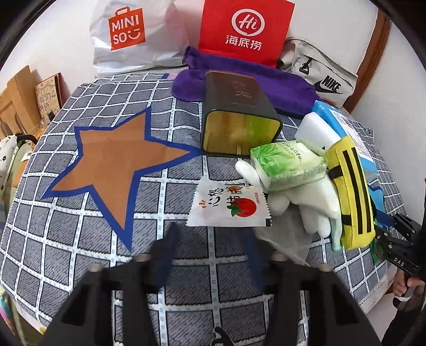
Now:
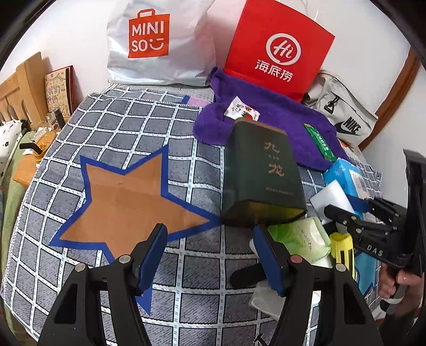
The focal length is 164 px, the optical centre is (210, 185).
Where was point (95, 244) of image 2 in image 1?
[83, 188]
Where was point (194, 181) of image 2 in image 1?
[174, 125]
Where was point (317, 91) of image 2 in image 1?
[289, 56]
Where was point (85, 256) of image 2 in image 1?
[73, 201]
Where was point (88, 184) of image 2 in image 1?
[81, 144]
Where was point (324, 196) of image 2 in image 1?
[305, 126]
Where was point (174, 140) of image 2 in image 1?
[156, 102]
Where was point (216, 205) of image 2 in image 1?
[196, 140]
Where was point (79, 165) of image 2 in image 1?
[73, 133]
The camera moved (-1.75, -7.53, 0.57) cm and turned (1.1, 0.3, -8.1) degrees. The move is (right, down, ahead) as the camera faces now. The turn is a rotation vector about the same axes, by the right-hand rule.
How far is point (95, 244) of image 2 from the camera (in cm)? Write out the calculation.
In image 1: (83, 188)
Lens distortion: too large to triangulate
Depth by eye ≈ 13.1 cm
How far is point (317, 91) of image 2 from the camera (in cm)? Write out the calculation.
In image 1: (289, 56)
Lens distortion: too large to triangulate
Depth by eye ≈ 34.0 cm
